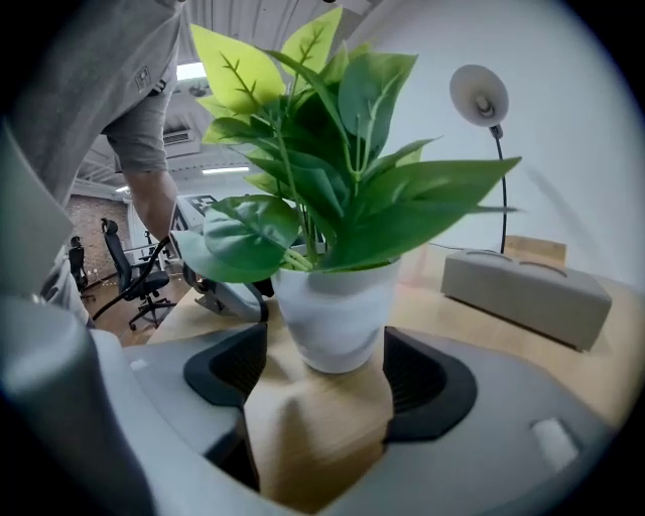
What's the camera's distance to pixel (455,308)? Measure in cm. Use a full sentence.
Relative to the camera, pixel (455,308) sits at a depth of 17.6 cm.
Tell me the distance between the camera and pixel (356,377). Measure in cm. Use a full sentence.
The image puts pixel (356,377) at a depth of 11.2 cm.
Camera-to-pixel (346,362) range? Measure in cm. Use a full sentence.
The z-distance from the camera to pixel (346,362) is 11.1 cm.
